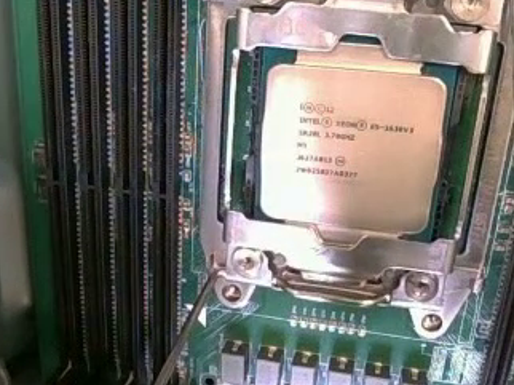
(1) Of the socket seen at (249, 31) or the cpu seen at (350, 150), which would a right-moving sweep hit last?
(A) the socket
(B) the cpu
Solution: (B)
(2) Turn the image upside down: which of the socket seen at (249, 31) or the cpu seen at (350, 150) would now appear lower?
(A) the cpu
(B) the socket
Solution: (B)
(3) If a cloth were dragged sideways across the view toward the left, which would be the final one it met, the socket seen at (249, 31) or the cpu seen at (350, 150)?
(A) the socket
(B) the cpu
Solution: (A)
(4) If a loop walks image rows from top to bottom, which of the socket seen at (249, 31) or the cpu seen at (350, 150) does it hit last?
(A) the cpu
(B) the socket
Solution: (A)
